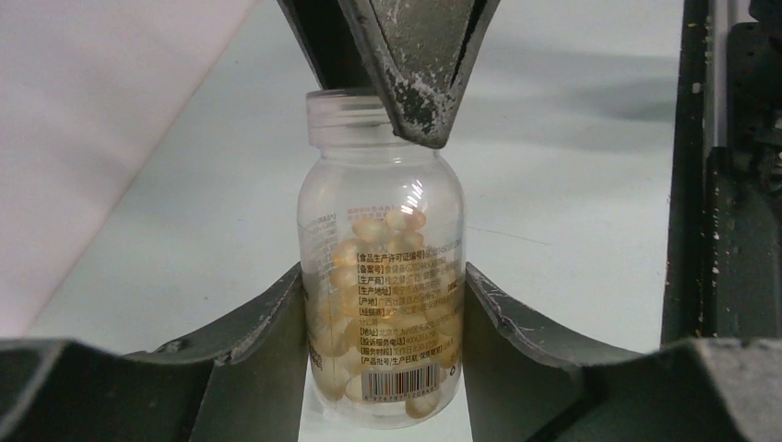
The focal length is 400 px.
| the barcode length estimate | 22 millimeters |
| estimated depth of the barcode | 109 millimeters |
